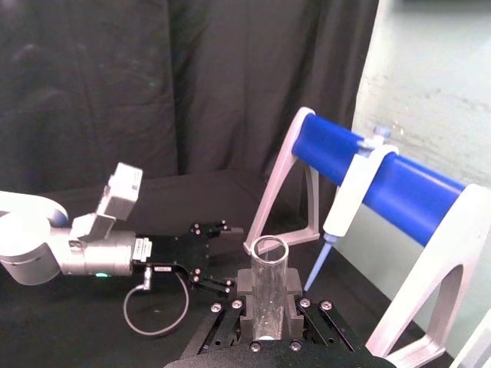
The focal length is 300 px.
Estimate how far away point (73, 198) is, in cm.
70.2
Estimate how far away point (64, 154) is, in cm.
69.0
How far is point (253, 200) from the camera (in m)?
0.750
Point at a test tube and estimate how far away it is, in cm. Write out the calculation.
Position in the image: (268, 264)
Edges: (252, 287), (285, 287)
Apparent size = 285 - 252 = 33 px
Real size ≈ 1.5 cm
Depth = focal length * real size / apparent size = 300 * 1.5 / 33 = 13.6 cm
